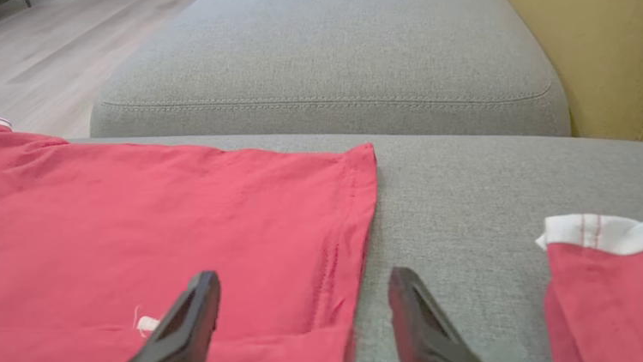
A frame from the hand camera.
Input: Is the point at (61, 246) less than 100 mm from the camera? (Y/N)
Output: N
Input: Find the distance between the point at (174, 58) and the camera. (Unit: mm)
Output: About 521 mm.
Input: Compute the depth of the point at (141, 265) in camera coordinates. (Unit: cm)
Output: Somewhere near 19.1 cm.
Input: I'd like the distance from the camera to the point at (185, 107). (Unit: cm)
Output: That's 47.2 cm.
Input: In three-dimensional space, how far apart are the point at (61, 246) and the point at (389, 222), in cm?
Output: That's roughly 16.7 cm.
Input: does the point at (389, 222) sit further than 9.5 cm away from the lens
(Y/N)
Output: Y
